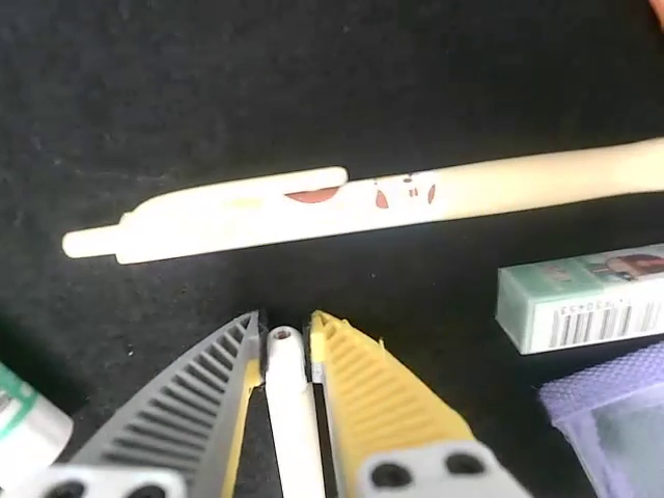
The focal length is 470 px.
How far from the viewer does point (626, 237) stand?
0.132 m

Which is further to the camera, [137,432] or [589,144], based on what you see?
[589,144]

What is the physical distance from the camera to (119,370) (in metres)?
0.148

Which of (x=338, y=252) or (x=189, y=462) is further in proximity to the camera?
(x=338, y=252)

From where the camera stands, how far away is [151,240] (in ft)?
0.389

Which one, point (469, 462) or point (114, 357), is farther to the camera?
point (114, 357)

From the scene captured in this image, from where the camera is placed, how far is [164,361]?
0.146 metres

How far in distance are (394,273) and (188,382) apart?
64 mm

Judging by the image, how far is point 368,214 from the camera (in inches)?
4.56

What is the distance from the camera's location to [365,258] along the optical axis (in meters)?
0.133

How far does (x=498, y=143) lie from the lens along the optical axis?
0.395 ft

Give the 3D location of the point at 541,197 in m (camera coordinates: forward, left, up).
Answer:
(0.115, -0.054, 0.011)

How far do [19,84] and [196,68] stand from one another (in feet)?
0.140

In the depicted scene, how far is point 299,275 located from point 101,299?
2.27 inches

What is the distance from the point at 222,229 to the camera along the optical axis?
0.118m

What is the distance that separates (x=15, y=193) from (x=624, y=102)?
0.156 metres

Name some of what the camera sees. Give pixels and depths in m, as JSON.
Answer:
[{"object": "cream pen", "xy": [362, 202], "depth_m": 0.115}, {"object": "small boxed eraser", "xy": [581, 305], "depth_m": 0.123}]

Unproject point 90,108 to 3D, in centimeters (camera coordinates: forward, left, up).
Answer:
(11.5, 5.6, 3.3)
